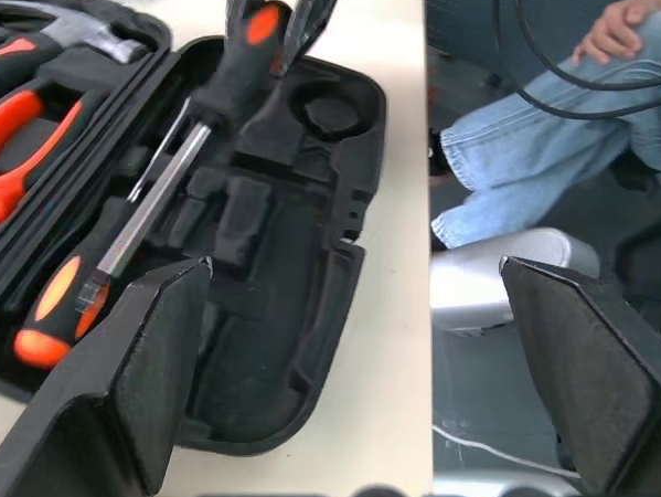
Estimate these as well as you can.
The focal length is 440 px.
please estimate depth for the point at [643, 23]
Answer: 611 mm.
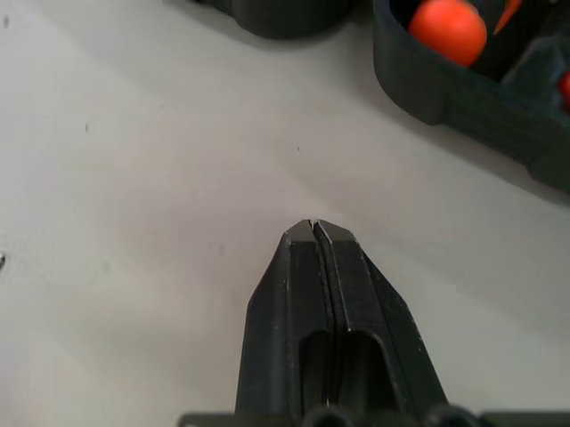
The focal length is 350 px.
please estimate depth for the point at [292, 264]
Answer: 72 mm.
